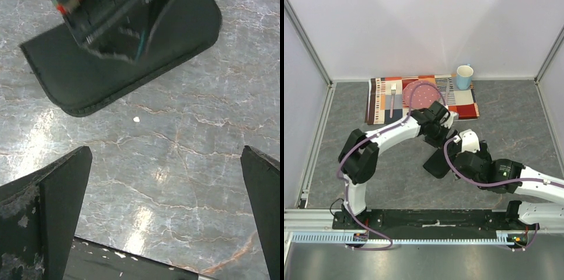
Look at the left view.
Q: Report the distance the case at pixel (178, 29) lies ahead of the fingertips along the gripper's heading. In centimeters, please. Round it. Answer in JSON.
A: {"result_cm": 19}
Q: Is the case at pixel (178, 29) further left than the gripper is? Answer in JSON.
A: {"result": false}
